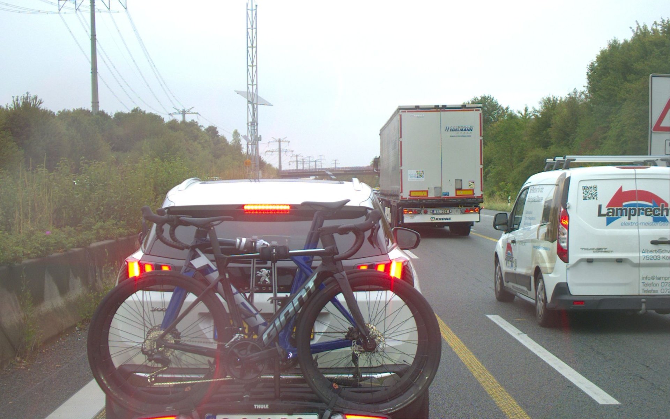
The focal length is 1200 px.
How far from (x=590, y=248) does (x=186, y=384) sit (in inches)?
270

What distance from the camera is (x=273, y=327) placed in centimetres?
623

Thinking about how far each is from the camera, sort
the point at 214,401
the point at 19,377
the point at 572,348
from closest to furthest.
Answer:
1. the point at 214,401
2. the point at 19,377
3. the point at 572,348

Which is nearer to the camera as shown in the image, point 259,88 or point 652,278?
point 652,278

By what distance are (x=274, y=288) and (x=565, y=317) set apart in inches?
267

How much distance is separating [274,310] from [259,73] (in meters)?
59.4

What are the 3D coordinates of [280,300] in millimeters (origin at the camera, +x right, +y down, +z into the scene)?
(-246, 449, 5663)

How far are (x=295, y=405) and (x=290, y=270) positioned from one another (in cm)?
63

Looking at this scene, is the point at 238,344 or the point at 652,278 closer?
the point at 238,344

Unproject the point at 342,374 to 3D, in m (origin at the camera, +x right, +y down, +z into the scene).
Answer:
(0.05, 0.87, 6.18)

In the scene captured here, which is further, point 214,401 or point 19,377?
point 19,377

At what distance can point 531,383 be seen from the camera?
31.3ft

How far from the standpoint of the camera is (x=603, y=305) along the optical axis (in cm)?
1200

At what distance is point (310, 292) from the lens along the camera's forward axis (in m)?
5.80

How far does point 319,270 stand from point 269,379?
2.02 feet

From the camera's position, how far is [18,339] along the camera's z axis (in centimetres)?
1038

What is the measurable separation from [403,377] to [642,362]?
225 inches

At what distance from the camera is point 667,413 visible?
322 inches

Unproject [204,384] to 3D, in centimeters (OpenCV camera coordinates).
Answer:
(-64, 89, 599)

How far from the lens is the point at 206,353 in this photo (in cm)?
557

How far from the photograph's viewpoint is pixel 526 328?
43.4 feet

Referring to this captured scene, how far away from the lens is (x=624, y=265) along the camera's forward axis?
475 inches

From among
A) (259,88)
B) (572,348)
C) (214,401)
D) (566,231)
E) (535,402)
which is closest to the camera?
(214,401)
